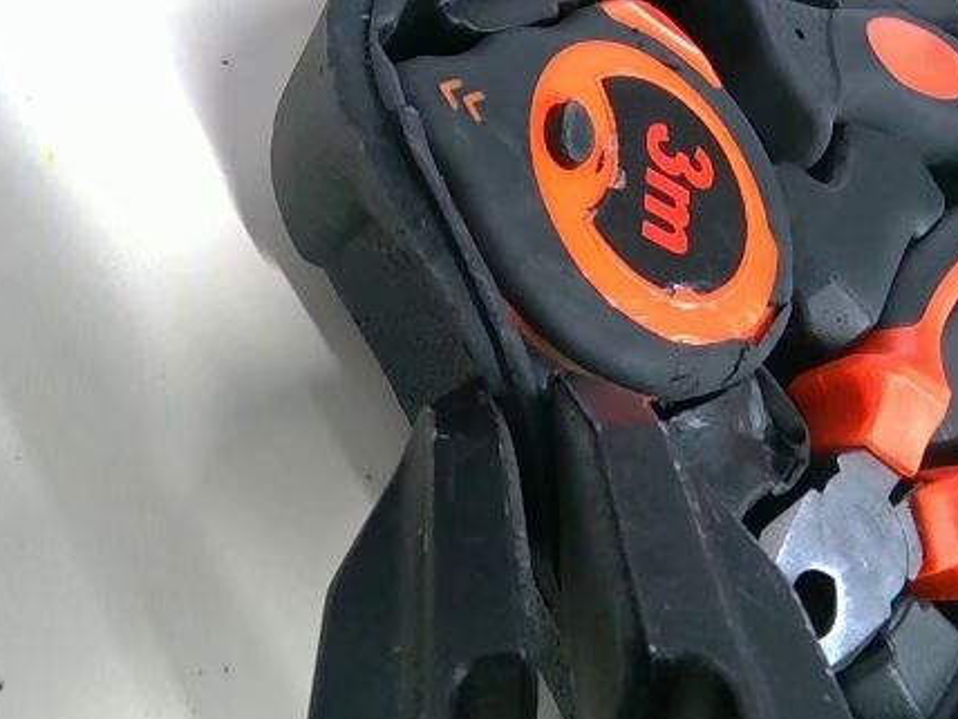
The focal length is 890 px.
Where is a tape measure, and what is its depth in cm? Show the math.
Location: (609, 178)
Opposite edges: (530, 31), (721, 386)
Apparent span = sqrt((721 - 530)^2 + (386 - 31)^2) = 403 px
True span: about 5.1 cm
Distance = focal length * true span / apparent span = 890 * 5.1 / 403 = 11.3 cm
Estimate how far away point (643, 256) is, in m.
0.108
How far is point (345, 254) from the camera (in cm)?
10.7
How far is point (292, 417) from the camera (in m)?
0.117
